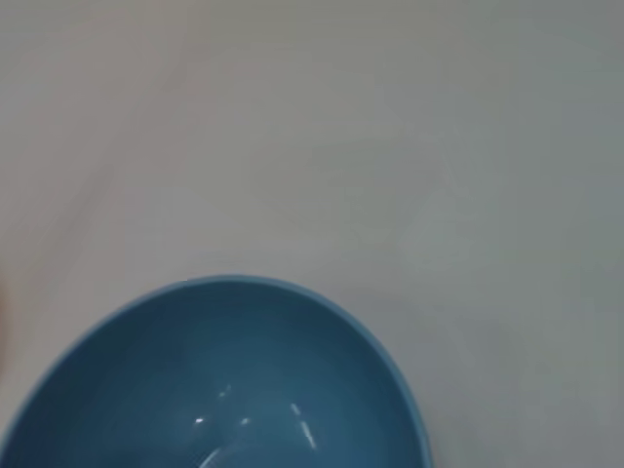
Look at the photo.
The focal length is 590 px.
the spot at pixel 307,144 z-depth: 370 millimeters
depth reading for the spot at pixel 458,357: 288 millimeters
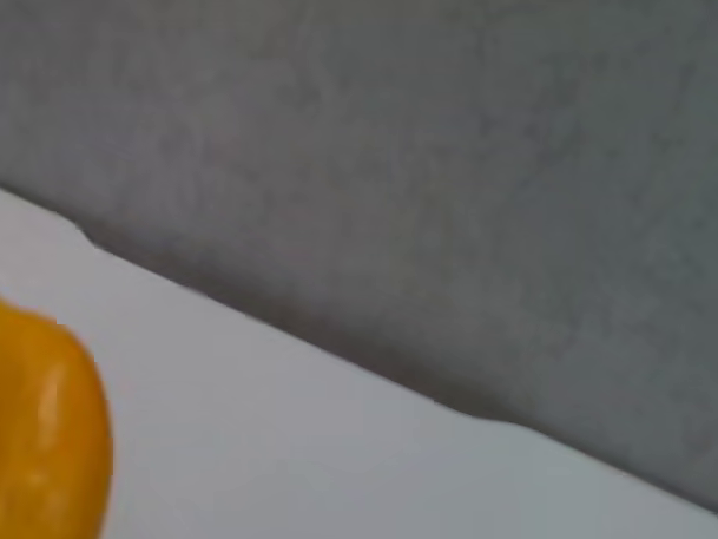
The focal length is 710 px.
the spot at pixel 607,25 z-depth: 450 millimeters
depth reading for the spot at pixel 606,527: 476 millimeters
